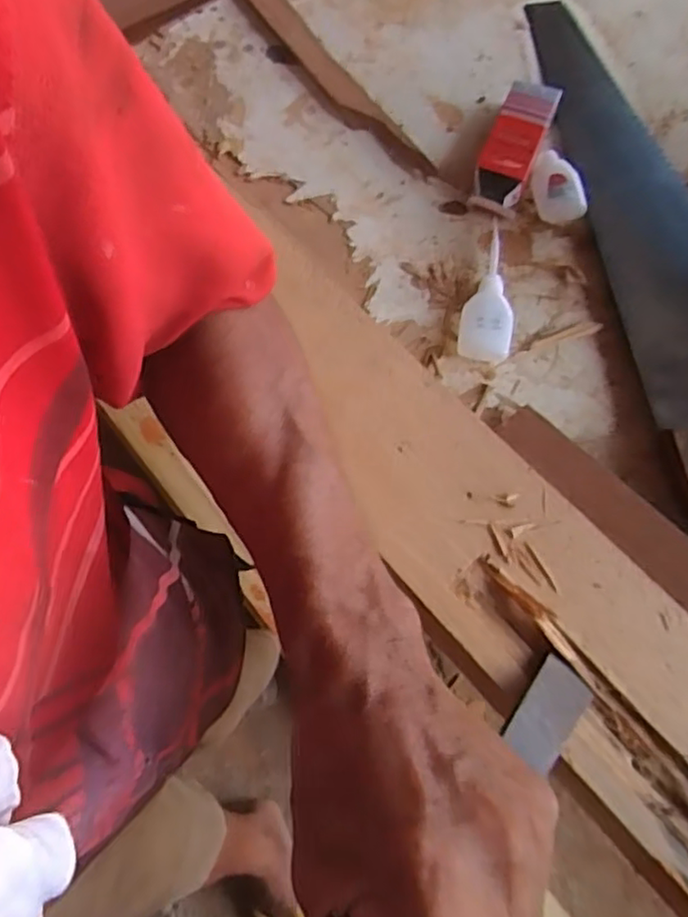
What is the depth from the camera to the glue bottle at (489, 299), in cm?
46.5
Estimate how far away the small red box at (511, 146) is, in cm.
51.4
